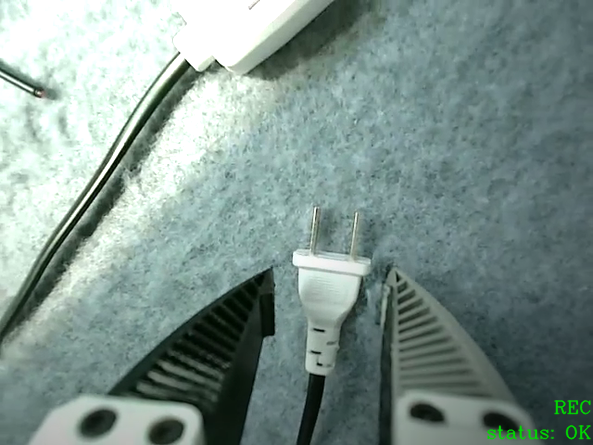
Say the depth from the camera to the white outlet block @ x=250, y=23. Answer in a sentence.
Its depth is about 11.4 centimeters.

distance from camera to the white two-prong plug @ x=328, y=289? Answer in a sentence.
I'd say 13.1 centimeters.

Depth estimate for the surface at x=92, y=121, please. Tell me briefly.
13.9 centimeters from the camera.

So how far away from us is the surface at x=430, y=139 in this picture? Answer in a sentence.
I'd estimate 13.3 centimeters.

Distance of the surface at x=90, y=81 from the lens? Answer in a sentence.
I'd estimate 13.8 centimeters.

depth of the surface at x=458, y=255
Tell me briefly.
13.8 centimeters from the camera.

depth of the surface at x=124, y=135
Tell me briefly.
Depth: 13.2 centimeters.

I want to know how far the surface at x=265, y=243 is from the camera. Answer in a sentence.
I'd estimate 14.0 centimeters.

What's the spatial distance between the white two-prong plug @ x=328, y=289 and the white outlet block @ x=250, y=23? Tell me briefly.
About 8.0 centimeters, straight-line.

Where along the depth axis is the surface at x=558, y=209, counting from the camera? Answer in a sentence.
It's roughly 13.5 centimeters from the lens.

